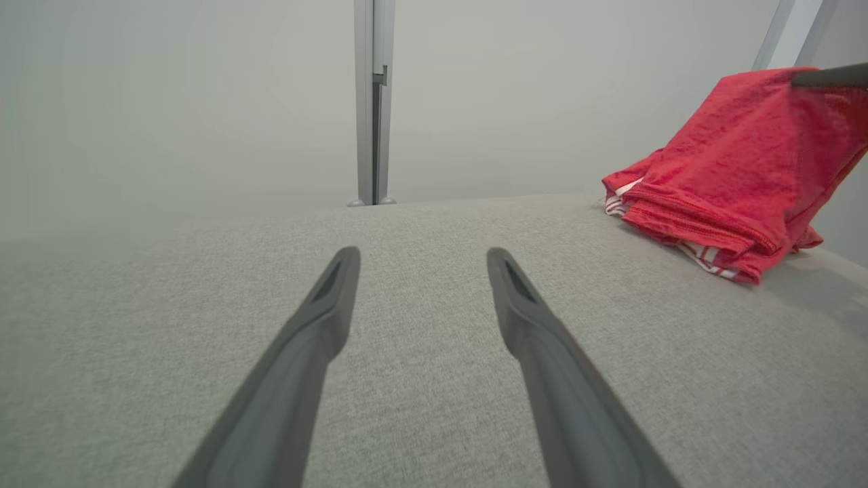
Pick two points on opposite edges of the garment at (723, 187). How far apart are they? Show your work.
True size ≈ 19.4 cm
Endpoints: (689, 256), (783, 69)
Size in the image = √((783 - 689)² + (256 - 69)²) = 209 px
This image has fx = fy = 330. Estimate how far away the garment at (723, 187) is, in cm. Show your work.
Depth = focal length × true size / size in the image = 330 × 19.4 / 209 = 30.6 cm
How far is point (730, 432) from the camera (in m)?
0.174
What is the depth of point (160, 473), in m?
0.134
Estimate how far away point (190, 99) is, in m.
0.537
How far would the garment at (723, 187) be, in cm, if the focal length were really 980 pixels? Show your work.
Depth = focal length × true size / size in the image = 980 × 19.4 / 209 = 91.0 cm
